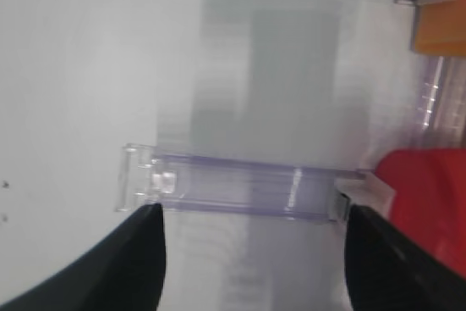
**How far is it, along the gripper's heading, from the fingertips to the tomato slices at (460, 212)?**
7 cm

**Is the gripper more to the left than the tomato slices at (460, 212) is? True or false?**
True

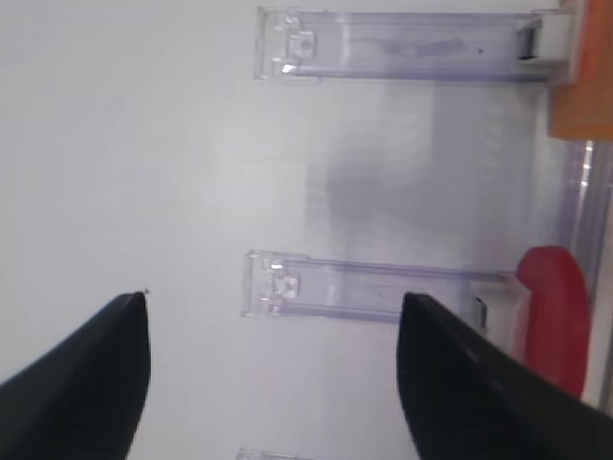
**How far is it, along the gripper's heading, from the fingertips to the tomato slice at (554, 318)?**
9 cm

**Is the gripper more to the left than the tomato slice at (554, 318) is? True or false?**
True

